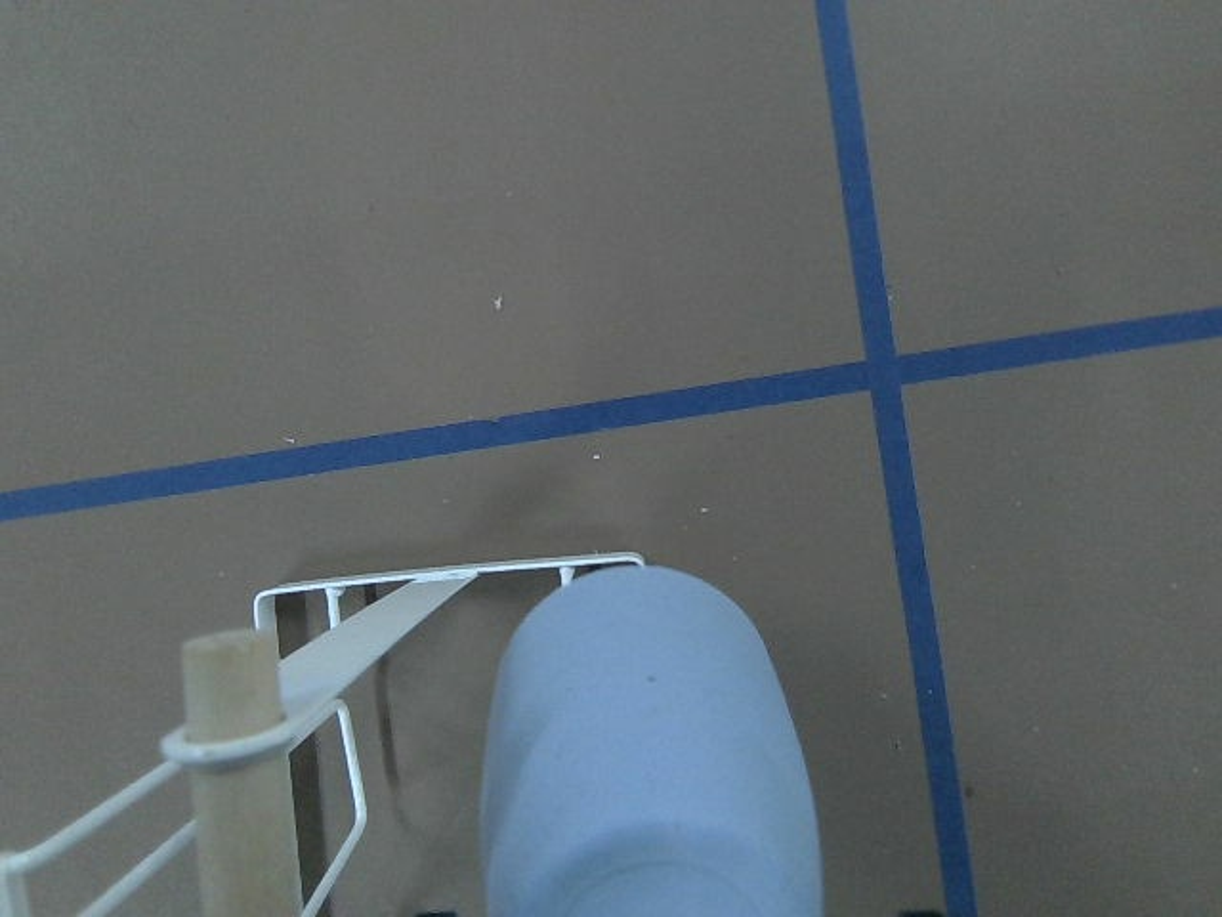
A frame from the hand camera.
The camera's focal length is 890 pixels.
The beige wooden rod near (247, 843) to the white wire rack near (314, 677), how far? About 6.5 centimeters
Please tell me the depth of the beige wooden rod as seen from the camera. About 14.2 centimeters
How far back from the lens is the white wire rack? About 20.5 centimeters
